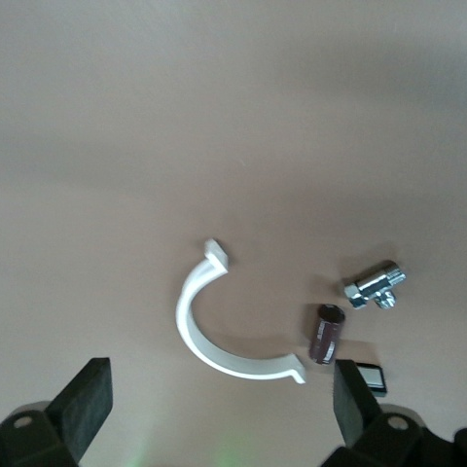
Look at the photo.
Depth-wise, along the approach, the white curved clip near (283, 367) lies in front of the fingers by 25.8 cm.
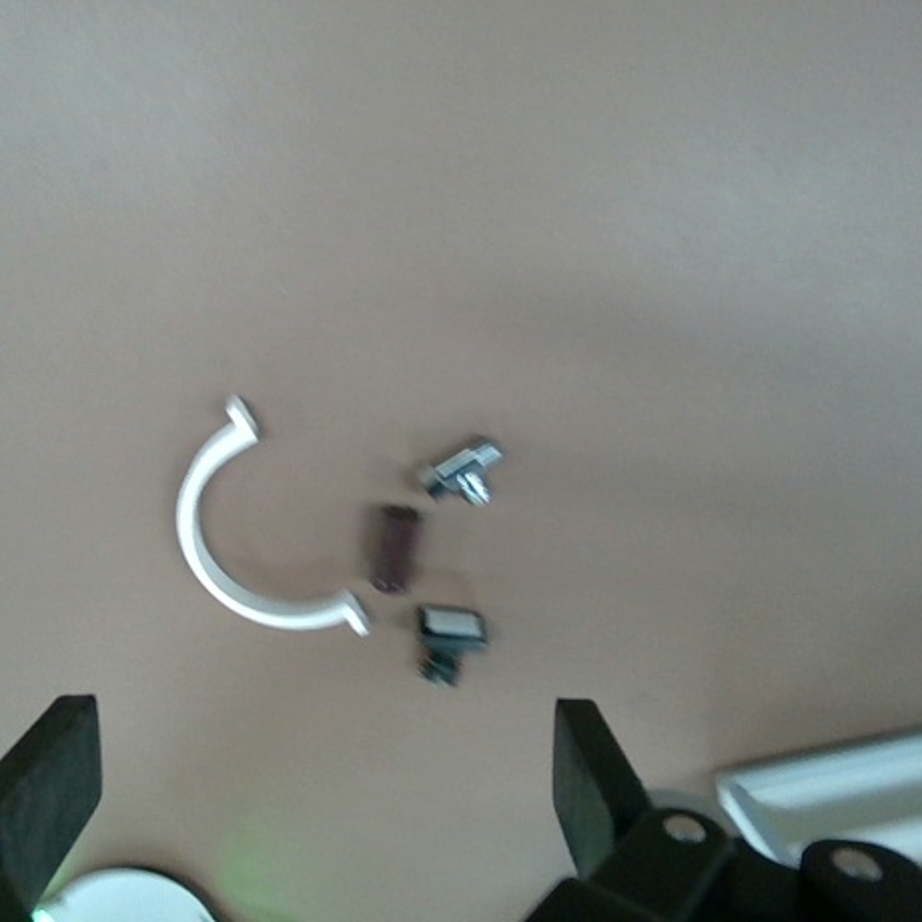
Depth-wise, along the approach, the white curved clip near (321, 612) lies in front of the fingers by 42.0 cm.
